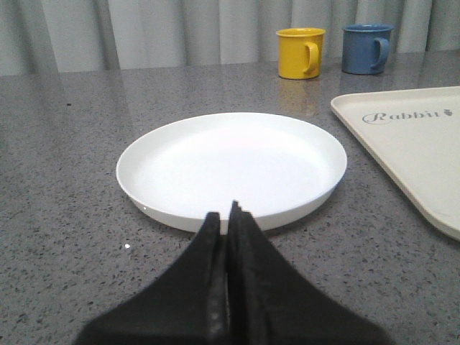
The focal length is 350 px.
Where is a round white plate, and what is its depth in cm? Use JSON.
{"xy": [230, 169], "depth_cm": 30.6}
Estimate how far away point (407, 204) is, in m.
0.249
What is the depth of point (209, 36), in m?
0.683
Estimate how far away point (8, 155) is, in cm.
35.9
